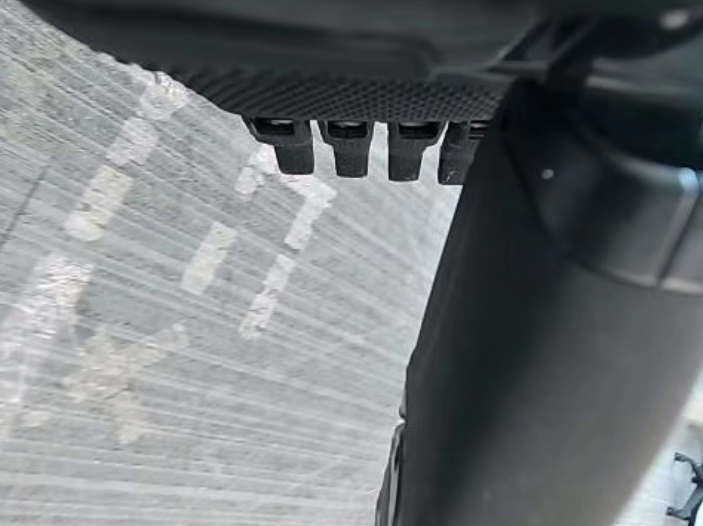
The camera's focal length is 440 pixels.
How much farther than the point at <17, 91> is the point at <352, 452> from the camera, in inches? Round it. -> 16 inches farther.
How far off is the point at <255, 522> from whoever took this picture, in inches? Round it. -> Approximately 31 inches.
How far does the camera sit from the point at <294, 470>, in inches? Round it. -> I'd estimate 33 inches.
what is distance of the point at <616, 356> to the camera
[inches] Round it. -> 2 inches.
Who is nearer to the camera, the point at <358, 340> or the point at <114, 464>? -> The point at <114, 464>, by the look of it.
